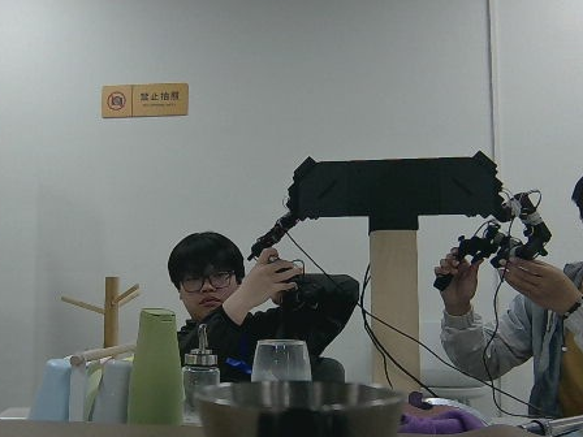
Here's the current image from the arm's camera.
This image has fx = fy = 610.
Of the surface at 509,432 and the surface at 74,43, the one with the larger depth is the surface at 74,43.
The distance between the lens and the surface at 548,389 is 5 feet.
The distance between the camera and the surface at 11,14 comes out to 9 feet.
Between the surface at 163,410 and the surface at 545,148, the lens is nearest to the surface at 163,410.
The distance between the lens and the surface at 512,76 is 9 feet.
